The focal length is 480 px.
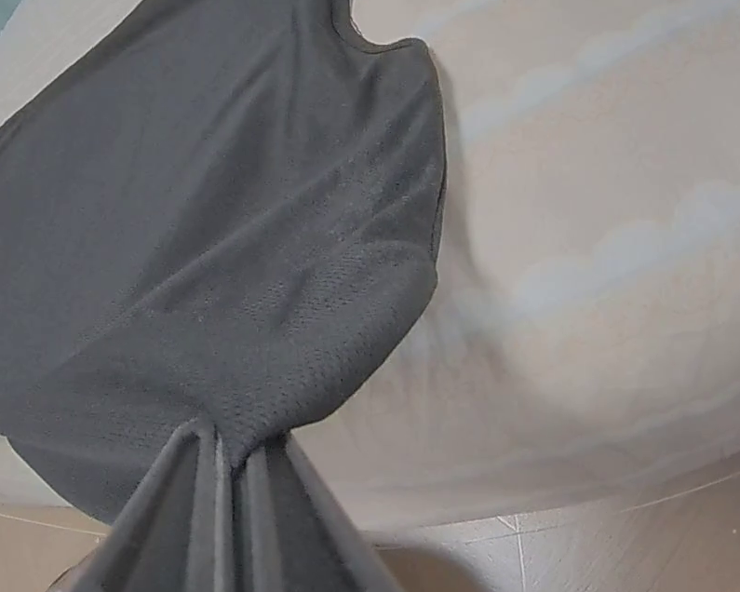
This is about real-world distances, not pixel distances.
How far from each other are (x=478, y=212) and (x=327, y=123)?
89mm

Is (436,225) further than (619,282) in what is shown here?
Yes

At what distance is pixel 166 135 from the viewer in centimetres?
30.0

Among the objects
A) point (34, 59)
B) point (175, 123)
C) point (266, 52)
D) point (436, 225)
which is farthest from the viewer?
point (34, 59)

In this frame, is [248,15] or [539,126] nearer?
[539,126]

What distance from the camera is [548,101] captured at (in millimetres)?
188

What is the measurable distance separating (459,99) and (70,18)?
76.7cm

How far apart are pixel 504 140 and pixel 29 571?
3.616ft

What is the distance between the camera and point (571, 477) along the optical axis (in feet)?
0.702

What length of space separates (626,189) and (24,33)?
1163 millimetres

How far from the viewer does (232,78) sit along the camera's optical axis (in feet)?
0.926

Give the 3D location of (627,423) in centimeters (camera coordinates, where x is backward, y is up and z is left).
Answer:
(-18.0, -4.9, -9.5)

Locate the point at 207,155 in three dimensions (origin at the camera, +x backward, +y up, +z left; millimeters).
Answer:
(-258, 79, 92)

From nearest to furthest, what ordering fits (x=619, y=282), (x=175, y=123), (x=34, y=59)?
(x=619, y=282) < (x=175, y=123) < (x=34, y=59)

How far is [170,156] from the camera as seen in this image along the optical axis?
28.9cm

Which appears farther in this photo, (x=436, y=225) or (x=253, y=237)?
(x=253, y=237)

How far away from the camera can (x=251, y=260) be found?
21.0 cm

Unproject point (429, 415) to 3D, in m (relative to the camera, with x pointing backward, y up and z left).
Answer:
(-0.189, -0.044, -0.023)

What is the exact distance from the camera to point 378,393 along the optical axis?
0.629 feet

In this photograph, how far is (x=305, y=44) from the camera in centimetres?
24.9

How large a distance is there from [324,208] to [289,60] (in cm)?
11.2

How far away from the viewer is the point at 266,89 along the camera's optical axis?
0.252m

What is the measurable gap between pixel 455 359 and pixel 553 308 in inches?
1.49
